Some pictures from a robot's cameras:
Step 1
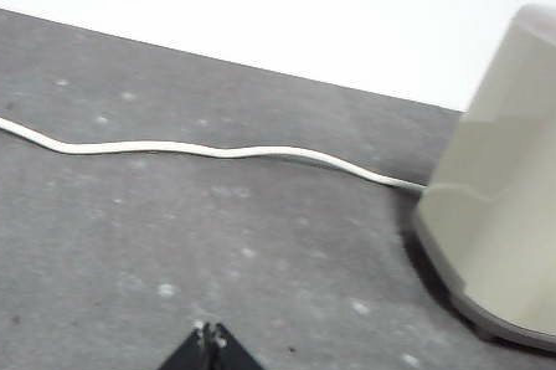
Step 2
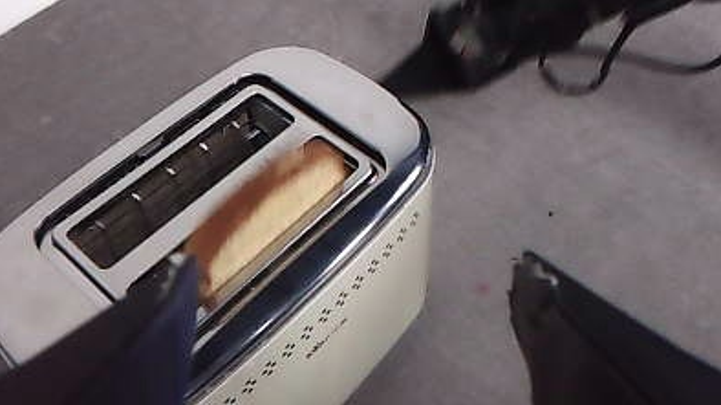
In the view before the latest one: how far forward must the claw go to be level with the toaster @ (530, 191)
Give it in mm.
195 mm more.

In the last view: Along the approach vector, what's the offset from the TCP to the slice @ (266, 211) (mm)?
Estimated 273 mm.

